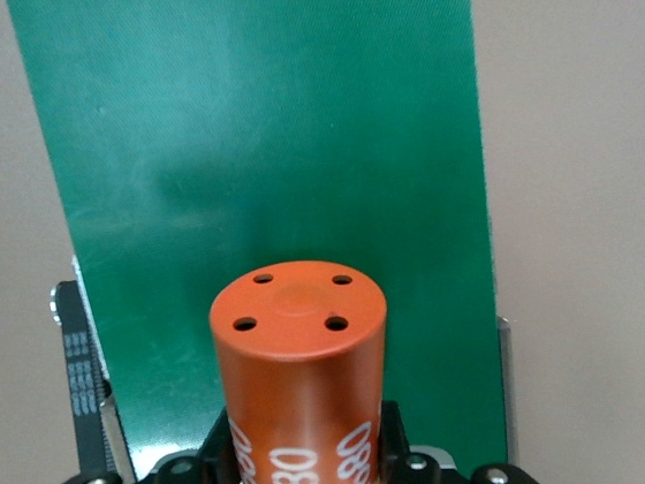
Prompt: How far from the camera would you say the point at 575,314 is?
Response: 10.2 inches

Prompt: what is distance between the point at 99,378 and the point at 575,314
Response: 10.0 inches

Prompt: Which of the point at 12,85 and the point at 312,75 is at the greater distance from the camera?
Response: the point at 12,85

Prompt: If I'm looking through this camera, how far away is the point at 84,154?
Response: 5.9 inches

